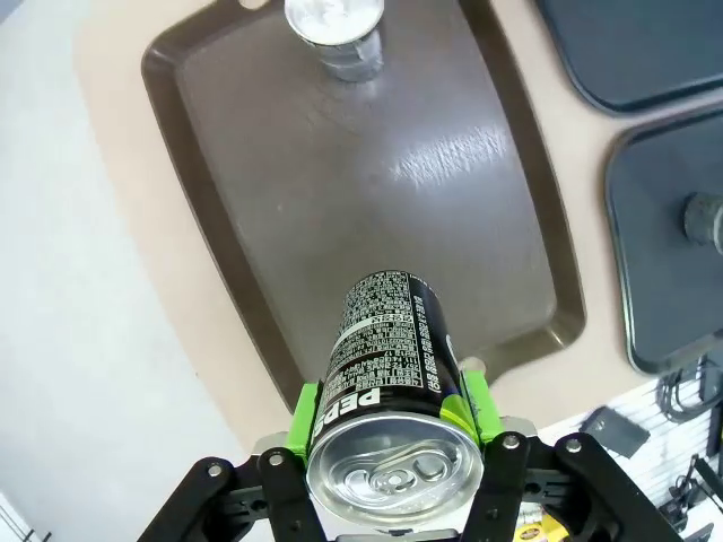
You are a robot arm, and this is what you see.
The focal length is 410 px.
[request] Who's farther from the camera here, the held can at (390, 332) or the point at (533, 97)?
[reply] The point at (533, 97)
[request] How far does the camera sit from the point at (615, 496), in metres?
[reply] 0.076 m
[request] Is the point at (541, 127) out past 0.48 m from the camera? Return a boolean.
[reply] False
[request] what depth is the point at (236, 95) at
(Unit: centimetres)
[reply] 31.1 cm
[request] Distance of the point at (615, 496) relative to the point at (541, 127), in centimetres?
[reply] 27.7 cm
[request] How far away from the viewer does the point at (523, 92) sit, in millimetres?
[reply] 277 mm
